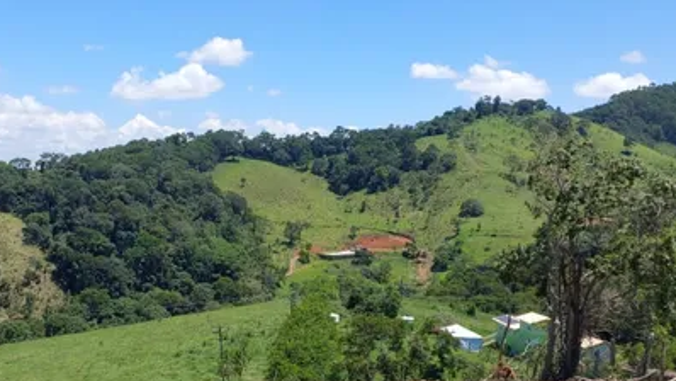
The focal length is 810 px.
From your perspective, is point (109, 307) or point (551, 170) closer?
point (551, 170)

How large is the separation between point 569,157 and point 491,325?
36.9 m

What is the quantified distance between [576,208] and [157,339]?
32242mm

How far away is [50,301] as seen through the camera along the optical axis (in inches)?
2904

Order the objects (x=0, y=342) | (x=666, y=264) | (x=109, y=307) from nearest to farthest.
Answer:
(x=666, y=264), (x=0, y=342), (x=109, y=307)

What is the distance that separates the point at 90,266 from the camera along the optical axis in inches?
3036

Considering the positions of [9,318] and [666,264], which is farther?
[9,318]

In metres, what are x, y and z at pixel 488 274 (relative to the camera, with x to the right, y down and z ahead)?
(11.37, 6.58, 64.78)

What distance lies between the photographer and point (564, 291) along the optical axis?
19.0m

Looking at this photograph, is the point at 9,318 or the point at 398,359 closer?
the point at 398,359

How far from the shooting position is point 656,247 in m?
17.7

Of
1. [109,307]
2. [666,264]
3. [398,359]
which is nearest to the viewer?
[666,264]

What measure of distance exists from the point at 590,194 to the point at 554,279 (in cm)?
226

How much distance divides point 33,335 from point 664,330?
5415 cm

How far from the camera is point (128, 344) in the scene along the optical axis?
148 ft

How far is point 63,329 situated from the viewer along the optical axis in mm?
65923

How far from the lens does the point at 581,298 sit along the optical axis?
19.0 meters

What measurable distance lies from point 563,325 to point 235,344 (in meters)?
22.1

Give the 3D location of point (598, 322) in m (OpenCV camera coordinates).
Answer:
(6.05, 3.13, 20.06)

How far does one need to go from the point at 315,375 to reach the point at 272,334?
13592mm

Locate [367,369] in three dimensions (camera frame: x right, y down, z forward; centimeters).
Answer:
(96, 616, 2801)

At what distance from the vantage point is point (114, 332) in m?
50.5

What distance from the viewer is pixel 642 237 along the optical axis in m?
18.0
